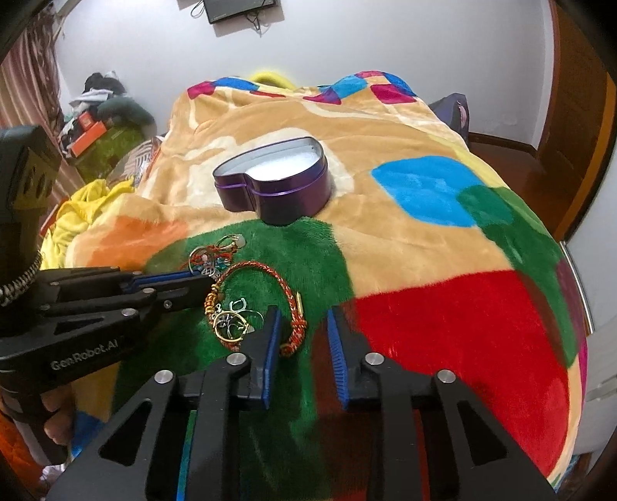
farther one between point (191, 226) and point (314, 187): point (191, 226)
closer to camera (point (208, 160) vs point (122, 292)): point (122, 292)
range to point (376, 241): 13.4cm
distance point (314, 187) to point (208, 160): 20.3cm
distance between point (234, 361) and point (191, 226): 16.0cm
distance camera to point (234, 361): 7.3cm
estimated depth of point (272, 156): 22.2cm
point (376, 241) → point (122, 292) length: 15.8cm
